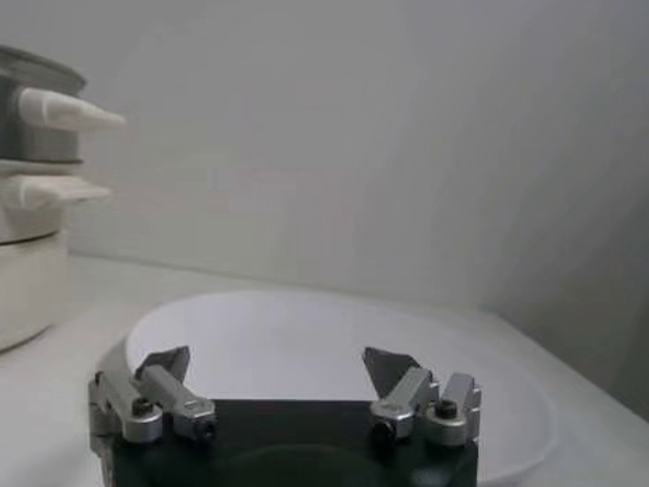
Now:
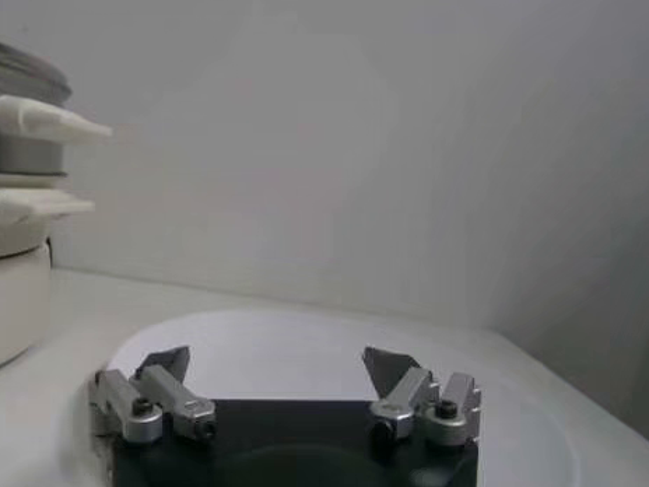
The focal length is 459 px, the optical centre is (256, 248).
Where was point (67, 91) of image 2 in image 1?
[82, 82]
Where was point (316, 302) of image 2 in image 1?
[320, 284]
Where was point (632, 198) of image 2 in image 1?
[629, 181]
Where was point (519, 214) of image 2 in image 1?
[518, 198]
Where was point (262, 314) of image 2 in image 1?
[268, 294]
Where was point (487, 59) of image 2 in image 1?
[488, 45]
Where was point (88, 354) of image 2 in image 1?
[105, 332]
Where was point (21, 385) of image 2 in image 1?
[45, 359]
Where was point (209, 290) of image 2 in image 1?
[216, 273]
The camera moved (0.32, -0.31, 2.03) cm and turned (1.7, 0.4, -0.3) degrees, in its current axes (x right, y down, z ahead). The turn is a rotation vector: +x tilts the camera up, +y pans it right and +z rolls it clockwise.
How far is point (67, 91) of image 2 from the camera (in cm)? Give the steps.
In image 1: (82, 82)
Lens distortion: small
Without the rotation = (82, 82) rotated by (-1.7, -0.4, 0.3) degrees = (81, 96)
Disparity in x = 81 - 67 = 14 px
Pixels from centre = 81 - 256 = -175 px
Depth = (focal length × move right - pixels from centre × move ahead) / disparity = (459 × 0.32 - (-175) × 2.03) / 14 = (146.88 - (-355.25)) / 14 = 502.13 / 14 = 35.9 cm
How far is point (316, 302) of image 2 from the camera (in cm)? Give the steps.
In image 1: (320, 284)
Lens distortion: small
Without the rotation = (320, 284) rotated by (-1.7, -0.4, 0.3) degrees = (317, 298)
Disparity in y = 298 - 302 = -4 px, too small to triangulate
Depth by eye ≈ 65.6 cm
